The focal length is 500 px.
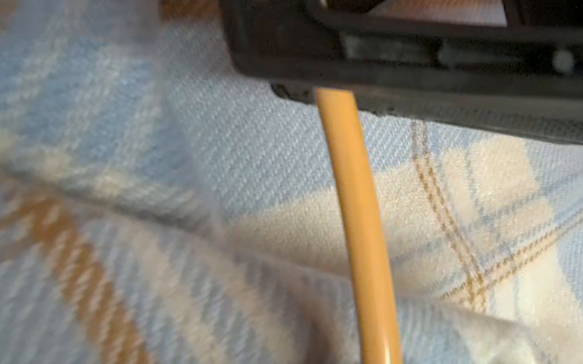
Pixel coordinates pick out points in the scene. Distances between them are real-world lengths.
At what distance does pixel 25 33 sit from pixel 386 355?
0.073 meters

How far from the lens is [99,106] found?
0.289 ft

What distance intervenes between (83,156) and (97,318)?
24 millimetres

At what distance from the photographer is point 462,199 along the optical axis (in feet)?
0.559

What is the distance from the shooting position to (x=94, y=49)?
8.9 centimetres

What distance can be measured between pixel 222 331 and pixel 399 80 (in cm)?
5.0

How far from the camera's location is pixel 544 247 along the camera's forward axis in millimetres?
183

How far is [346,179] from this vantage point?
0.081 metres

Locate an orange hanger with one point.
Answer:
(353, 175)

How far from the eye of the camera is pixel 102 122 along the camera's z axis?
0.089m

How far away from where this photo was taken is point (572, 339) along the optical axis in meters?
0.186

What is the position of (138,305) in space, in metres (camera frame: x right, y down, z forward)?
(-0.022, 0.017, 0.085)

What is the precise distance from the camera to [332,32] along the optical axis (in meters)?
0.074

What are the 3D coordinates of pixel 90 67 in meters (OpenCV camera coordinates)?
(-0.031, -0.018, 0.087)
